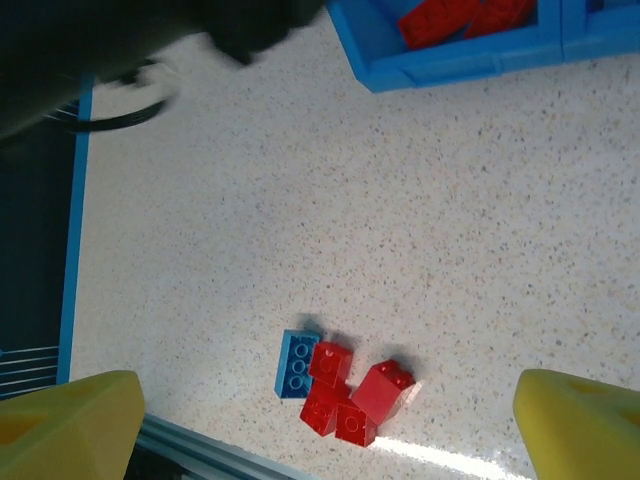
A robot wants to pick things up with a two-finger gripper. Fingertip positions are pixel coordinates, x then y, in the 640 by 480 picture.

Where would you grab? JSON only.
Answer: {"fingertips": [[366, 367], [415, 409]]}

